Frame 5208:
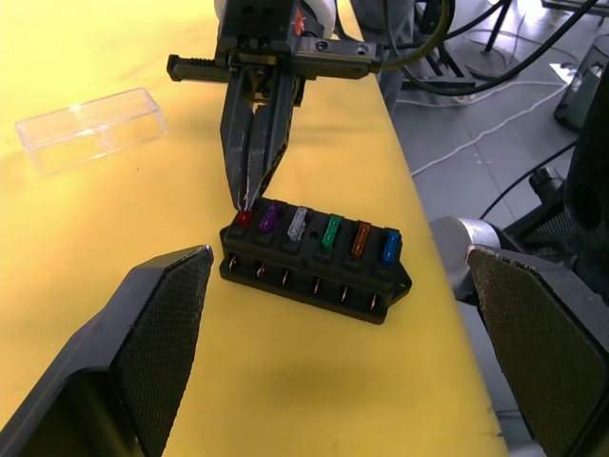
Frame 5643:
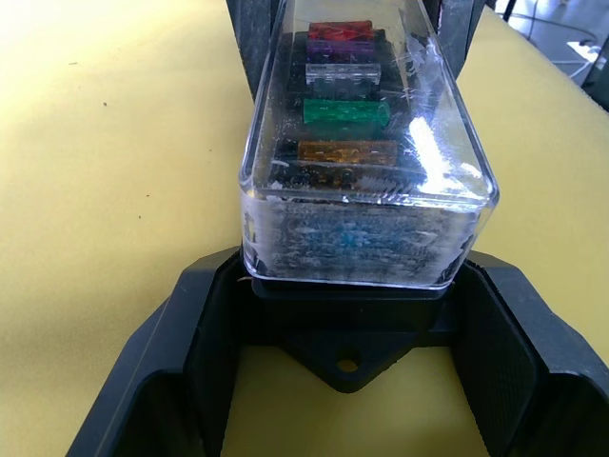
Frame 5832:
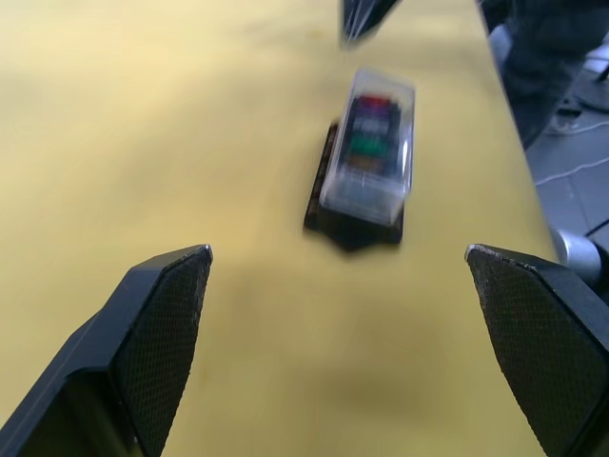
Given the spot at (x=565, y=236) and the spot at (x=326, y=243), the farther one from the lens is the spot at (x=565, y=236).
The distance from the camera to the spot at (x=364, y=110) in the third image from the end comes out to 13.0 in.
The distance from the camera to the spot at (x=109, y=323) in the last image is 2.4 in.
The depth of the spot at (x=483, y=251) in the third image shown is 3.9 in.
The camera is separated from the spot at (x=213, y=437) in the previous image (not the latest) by 2.6 in.
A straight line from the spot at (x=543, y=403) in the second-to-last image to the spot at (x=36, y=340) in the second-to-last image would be 4.3 in long.
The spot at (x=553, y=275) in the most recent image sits 2.9 in from the camera.
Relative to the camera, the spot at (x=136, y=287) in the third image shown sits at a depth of 2.8 in.
